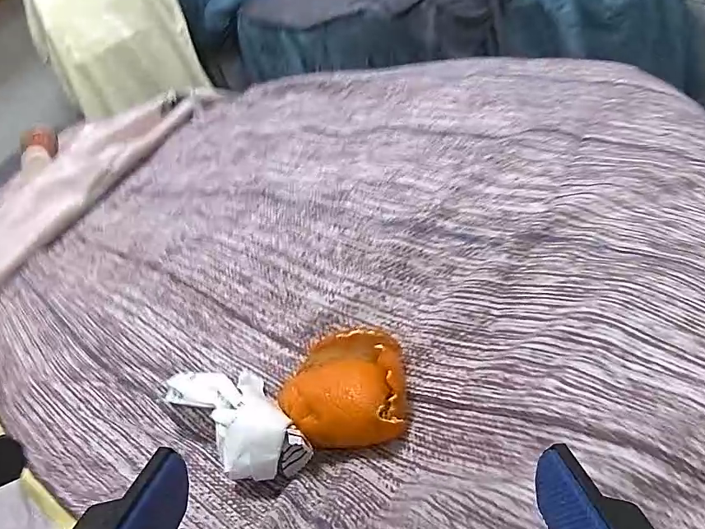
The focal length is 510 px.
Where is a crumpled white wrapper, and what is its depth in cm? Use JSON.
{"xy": [243, 419], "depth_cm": 21.5}
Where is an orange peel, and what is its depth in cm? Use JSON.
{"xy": [350, 398], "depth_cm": 21.4}
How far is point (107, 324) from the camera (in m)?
0.301
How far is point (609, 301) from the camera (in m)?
0.176
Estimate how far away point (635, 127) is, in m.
0.240
